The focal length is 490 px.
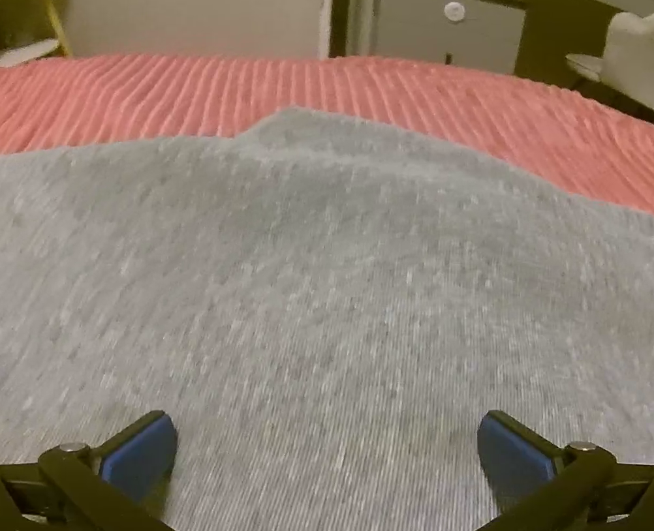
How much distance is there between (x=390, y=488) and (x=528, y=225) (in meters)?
0.125

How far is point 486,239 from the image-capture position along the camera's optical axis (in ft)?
0.628

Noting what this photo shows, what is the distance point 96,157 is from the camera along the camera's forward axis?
20.4 centimetres

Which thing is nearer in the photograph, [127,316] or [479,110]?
[127,316]

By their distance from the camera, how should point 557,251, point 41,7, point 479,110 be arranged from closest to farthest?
point 557,251 → point 479,110 → point 41,7

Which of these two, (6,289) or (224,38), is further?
(224,38)

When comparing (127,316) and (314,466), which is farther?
(127,316)

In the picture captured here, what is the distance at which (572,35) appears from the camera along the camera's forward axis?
114.0 cm

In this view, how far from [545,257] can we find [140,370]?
0.535ft

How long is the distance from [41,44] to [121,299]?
1989 millimetres

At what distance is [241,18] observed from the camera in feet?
5.276

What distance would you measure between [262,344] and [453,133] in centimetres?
23.4

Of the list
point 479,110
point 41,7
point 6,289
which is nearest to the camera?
point 6,289

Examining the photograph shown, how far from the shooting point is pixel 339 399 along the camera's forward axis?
0.153 meters

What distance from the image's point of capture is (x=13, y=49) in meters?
1.535

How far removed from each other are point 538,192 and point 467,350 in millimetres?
90

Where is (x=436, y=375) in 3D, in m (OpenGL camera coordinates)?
(0.037, -0.037, -0.160)

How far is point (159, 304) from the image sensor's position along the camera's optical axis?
17.1 cm

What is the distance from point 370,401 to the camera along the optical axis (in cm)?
15.3

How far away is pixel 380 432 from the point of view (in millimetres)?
145

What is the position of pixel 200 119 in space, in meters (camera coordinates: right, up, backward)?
(-0.089, 0.104, -0.329)

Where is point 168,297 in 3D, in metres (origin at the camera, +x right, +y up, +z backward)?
(-0.058, -0.011, -0.173)

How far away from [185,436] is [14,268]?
10.4cm
